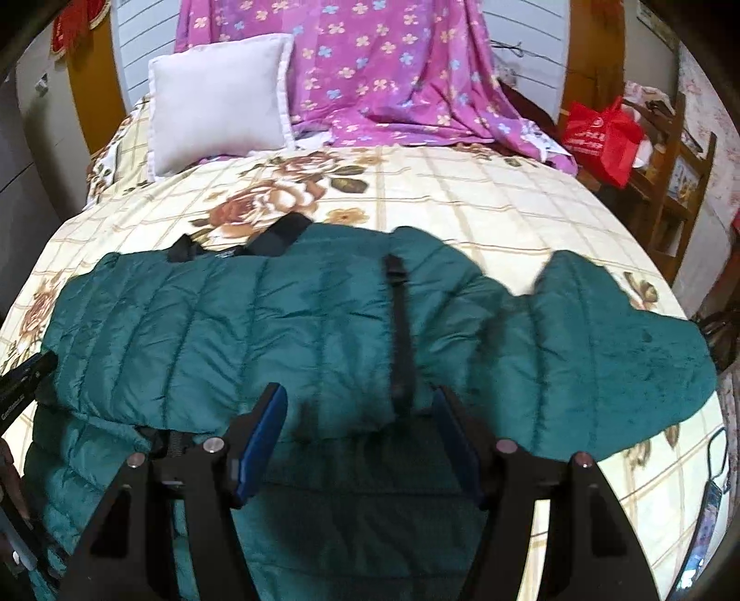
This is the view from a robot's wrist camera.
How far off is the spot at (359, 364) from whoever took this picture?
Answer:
About 6.4 in.
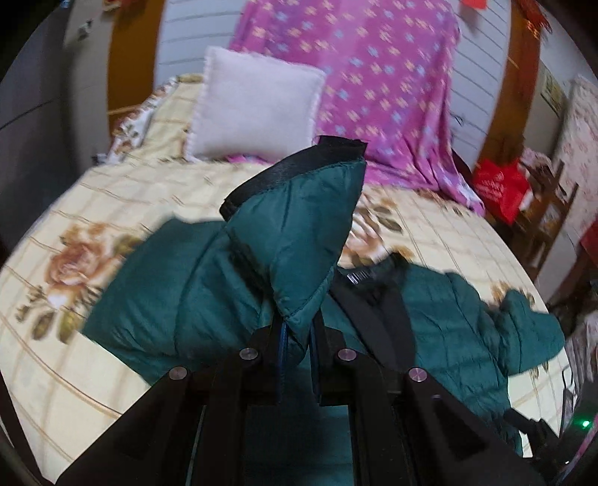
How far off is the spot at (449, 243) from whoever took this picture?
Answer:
About 19.0 in.
